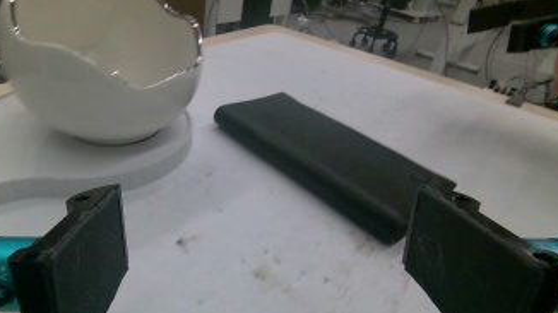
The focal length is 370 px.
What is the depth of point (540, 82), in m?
2.533
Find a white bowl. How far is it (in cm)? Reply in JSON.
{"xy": [83, 60], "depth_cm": 20.9}
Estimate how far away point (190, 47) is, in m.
0.282
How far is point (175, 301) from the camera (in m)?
0.193
